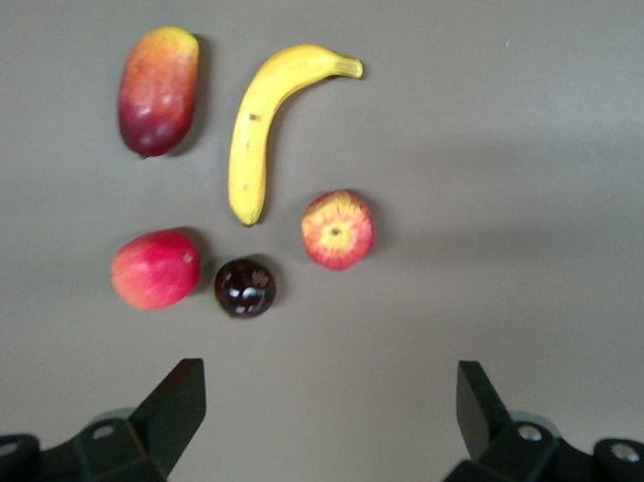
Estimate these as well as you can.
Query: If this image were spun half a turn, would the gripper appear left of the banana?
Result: Yes
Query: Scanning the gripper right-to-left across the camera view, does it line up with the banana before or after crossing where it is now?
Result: After
